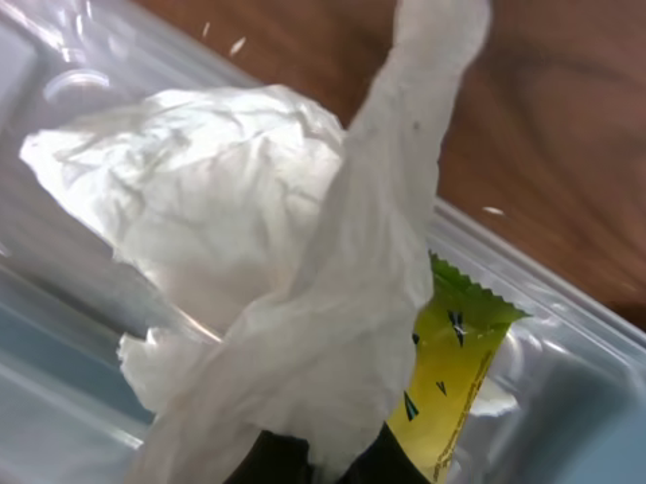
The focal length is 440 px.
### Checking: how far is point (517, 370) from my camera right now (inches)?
Roughly 9.5in from the viewpoint.

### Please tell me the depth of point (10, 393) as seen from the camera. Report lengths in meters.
0.223m, roughly.

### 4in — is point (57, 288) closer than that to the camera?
no

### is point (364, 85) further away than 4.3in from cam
yes

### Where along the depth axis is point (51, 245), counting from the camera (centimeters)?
Approximately 22.0cm.

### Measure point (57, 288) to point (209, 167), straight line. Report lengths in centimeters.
Approximately 10.1cm.

